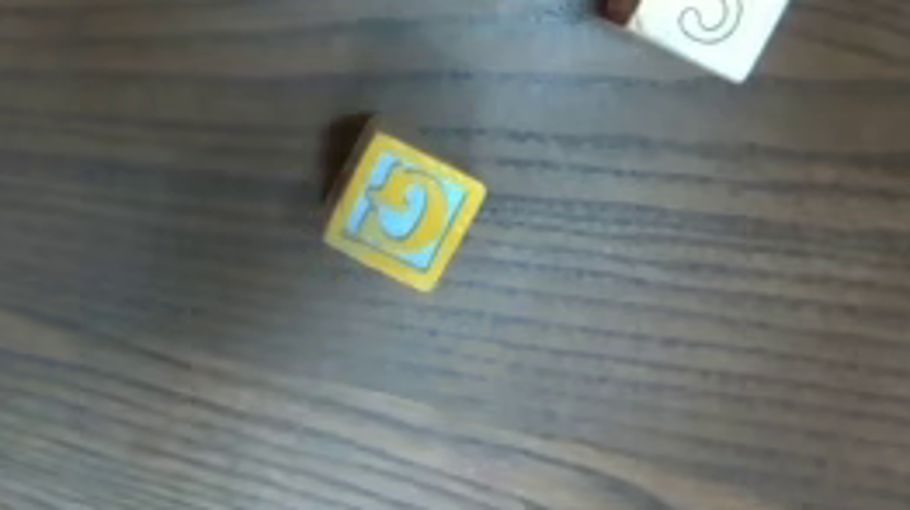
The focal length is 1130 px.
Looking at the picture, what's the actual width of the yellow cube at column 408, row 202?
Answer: Approximately 3.2 centimeters
